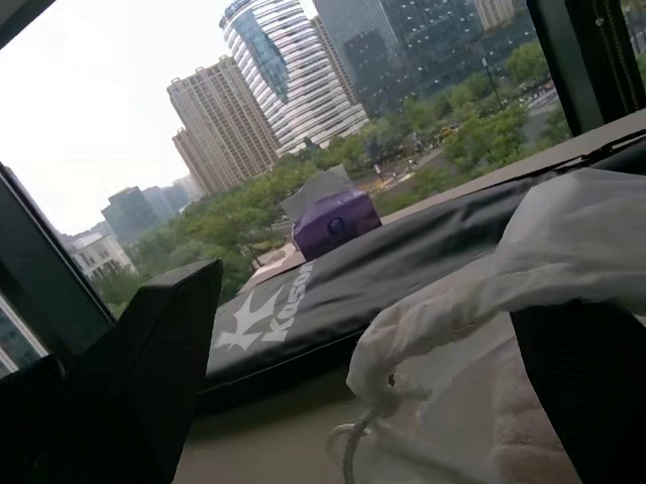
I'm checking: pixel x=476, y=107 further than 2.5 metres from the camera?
No.
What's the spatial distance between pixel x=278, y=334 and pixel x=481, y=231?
0.151 metres.
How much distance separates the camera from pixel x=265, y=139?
1.373 metres.
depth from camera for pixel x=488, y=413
0.131 metres.
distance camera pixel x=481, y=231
0.256 metres.
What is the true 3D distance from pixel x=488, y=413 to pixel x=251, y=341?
0.185 metres.
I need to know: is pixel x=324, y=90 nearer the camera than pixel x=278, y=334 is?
No.
